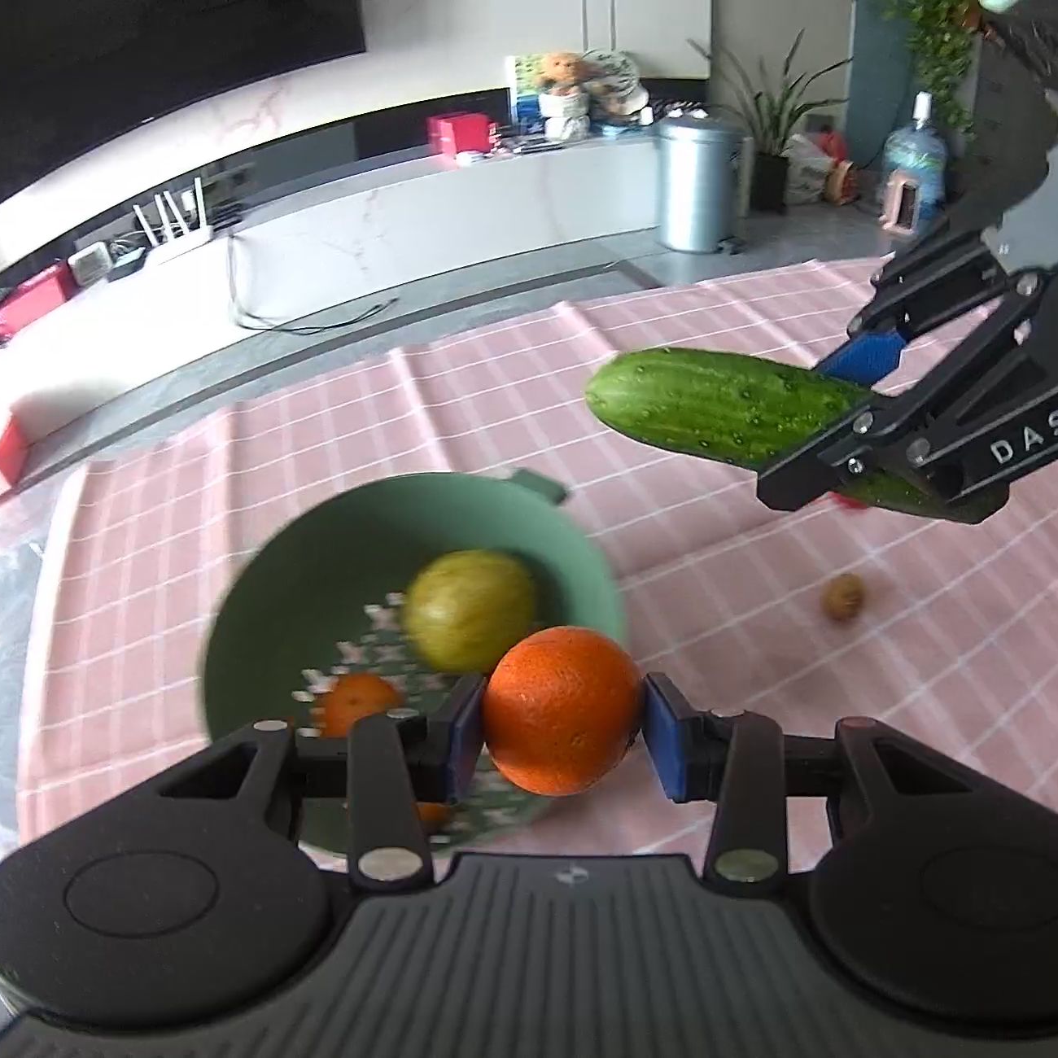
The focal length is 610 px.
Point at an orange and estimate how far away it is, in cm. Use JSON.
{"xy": [561, 710], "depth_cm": 13.5}
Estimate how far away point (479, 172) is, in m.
1.42
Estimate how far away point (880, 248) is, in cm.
174.3
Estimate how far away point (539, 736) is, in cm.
13.4
